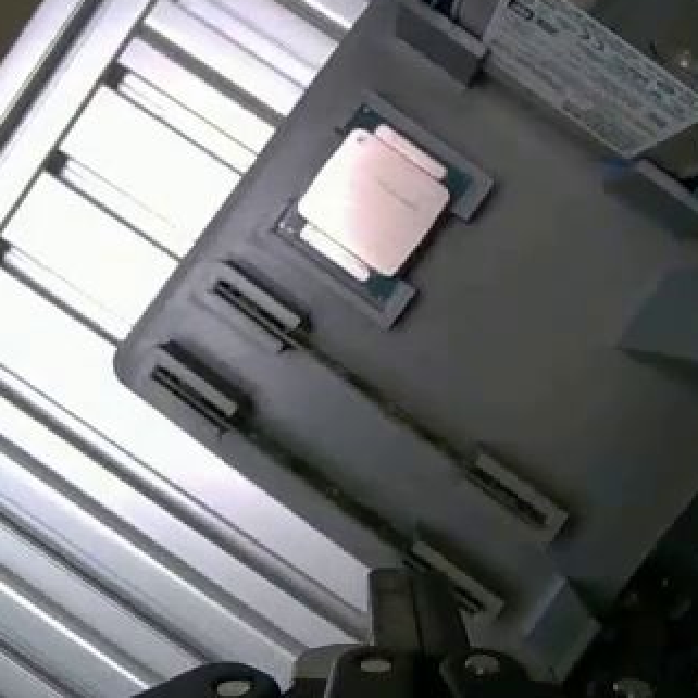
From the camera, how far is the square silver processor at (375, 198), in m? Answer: About 0.297 m.
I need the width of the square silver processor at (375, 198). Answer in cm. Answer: Just about 4.1 cm.
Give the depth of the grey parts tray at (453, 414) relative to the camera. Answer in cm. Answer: About 30.7 cm from the camera.
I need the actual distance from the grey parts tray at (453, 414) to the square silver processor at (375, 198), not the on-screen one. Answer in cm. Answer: The distance is about 8.2 cm.
